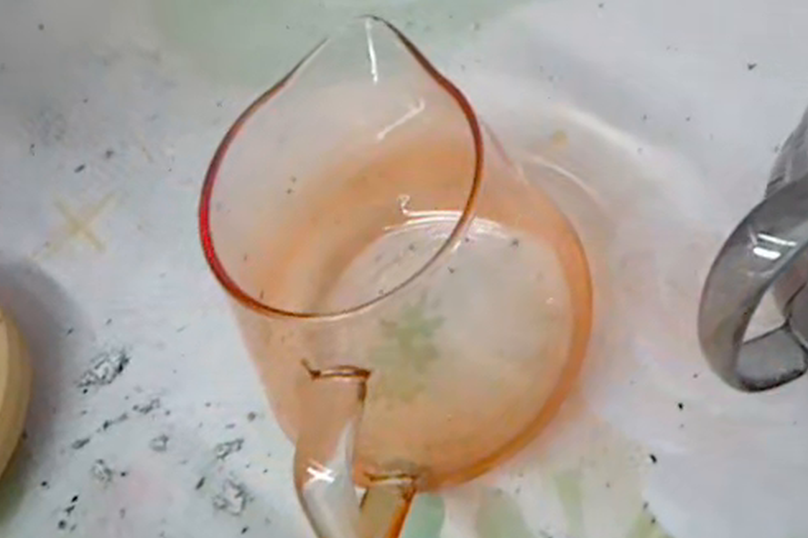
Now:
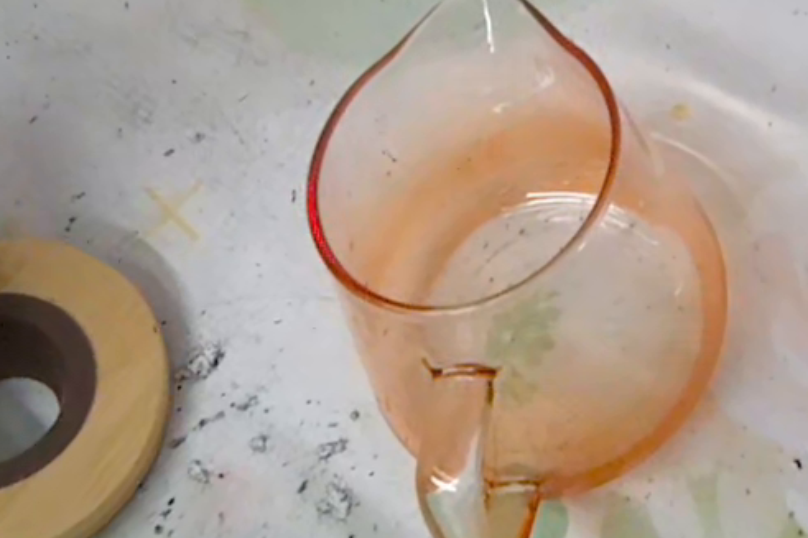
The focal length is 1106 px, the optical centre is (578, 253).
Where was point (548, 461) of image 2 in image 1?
[427, 457]
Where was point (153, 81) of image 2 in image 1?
[66, 100]
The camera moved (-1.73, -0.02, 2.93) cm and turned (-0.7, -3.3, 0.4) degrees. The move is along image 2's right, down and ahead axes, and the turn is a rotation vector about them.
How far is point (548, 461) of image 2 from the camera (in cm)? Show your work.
Same point in image 1: (427, 457)
Lens distortion: small, but non-square pixels can throw off triangulation
Depth ≈ 29.3 cm
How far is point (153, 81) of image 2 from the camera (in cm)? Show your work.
Same point in image 1: (66, 100)
Lens distortion: small, but non-square pixels can throw off triangulation
Depth ≈ 41.4 cm
